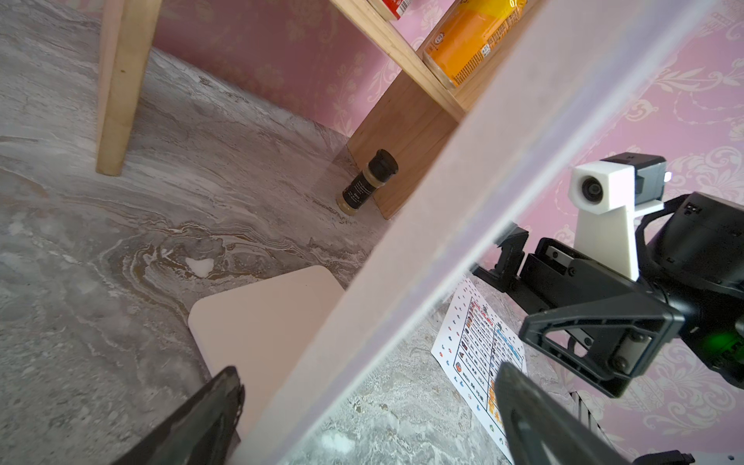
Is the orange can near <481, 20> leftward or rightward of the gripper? Right.
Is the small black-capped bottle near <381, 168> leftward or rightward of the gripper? Right.
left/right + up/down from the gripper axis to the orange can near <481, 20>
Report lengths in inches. It's 5.0 inches to the right and 6.0 inches up.
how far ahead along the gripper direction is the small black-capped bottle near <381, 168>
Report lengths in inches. 12.1 inches ahead.
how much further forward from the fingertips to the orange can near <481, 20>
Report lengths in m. Roughly 0.296 meters ahead of the tips.
